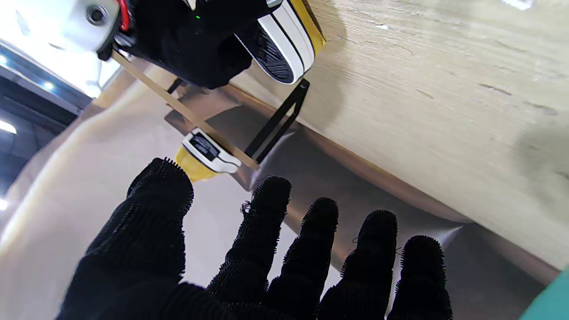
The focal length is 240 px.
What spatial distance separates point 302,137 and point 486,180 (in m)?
0.38

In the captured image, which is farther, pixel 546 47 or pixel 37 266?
pixel 37 266

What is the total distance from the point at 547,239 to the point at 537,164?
0.16m

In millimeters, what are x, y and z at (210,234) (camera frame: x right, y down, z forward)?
(-162, 155, 586)

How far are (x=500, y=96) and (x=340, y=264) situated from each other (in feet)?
1.22

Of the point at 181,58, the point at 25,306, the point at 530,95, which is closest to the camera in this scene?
the point at 530,95

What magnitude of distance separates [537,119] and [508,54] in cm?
6.1

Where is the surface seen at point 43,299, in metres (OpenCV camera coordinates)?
(-0.618, 0.340, 0.627)

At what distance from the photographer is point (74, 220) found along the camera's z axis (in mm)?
694

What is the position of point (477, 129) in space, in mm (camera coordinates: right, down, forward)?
(185, -38, 223)

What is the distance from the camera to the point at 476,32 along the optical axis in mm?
154

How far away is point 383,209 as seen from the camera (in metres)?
0.47

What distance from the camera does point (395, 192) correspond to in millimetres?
471

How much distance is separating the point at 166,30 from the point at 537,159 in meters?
0.33

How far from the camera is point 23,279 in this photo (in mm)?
666

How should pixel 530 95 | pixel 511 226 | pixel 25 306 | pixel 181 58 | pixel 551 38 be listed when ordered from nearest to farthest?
pixel 551 38 → pixel 530 95 → pixel 181 58 → pixel 511 226 → pixel 25 306

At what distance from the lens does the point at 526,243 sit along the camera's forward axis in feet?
1.08

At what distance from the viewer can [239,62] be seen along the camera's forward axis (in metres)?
0.27

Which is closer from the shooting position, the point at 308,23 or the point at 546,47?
the point at 546,47

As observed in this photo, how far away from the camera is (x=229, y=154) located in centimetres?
35.3

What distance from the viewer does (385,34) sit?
0.21 meters

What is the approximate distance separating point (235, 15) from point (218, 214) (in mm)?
476

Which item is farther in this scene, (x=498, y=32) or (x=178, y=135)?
(x=178, y=135)
